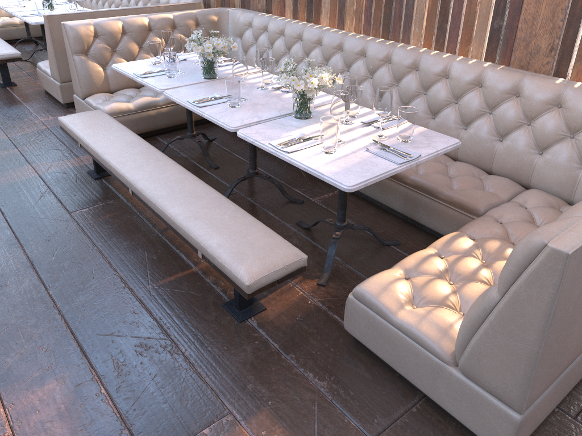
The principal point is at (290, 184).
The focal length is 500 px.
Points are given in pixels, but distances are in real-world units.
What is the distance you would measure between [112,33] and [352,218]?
2657 millimetres

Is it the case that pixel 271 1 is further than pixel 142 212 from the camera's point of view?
Yes

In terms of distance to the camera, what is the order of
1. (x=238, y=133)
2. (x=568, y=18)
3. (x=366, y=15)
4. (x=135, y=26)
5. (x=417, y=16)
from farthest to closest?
1. (x=135, y=26)
2. (x=366, y=15)
3. (x=417, y=16)
4. (x=568, y=18)
5. (x=238, y=133)

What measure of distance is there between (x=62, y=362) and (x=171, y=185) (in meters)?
0.94

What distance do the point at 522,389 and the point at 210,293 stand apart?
1.42m

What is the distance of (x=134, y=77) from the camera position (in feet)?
11.1

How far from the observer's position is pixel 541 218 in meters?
2.51

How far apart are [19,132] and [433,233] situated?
3.46 meters

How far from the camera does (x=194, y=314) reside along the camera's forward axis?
7.52 feet

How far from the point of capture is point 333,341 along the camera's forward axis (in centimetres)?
216

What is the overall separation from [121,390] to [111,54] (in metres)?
3.13

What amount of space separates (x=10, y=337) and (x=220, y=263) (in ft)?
3.22

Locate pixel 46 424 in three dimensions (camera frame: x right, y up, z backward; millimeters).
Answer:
(-865, -854, -1781)

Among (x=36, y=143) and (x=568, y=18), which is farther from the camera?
(x=36, y=143)

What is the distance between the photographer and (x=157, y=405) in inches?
73.2

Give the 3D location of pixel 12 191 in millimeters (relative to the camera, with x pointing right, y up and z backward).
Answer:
(-1831, -49, -3310)

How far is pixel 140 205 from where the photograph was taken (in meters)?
3.17

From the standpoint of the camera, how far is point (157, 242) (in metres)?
2.81

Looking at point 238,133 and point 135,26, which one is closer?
point 238,133

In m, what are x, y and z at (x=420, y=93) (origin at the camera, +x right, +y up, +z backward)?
(0.86, 0.60, -3.34)

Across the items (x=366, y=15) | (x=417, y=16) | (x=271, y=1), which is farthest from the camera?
(x=271, y=1)

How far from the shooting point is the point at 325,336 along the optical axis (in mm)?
2181

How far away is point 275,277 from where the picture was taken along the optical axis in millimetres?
1981
